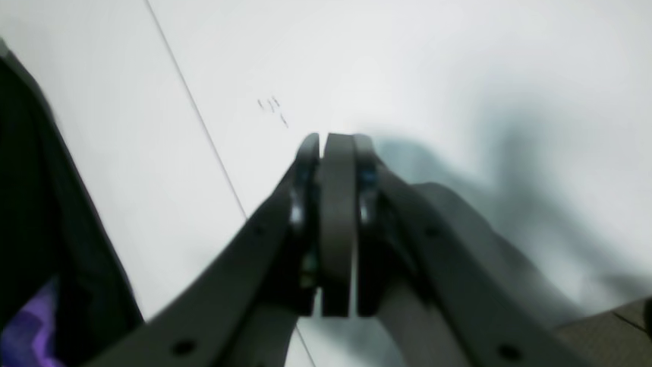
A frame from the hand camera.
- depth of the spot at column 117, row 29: 21 centimeters
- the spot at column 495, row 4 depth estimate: 14 centimeters
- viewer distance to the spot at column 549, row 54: 13 centimeters
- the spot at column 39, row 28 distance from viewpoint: 23 centimeters
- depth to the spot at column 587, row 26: 12 centimeters
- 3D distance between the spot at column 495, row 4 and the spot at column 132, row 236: 19 centimeters
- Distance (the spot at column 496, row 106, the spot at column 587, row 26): 3 centimeters
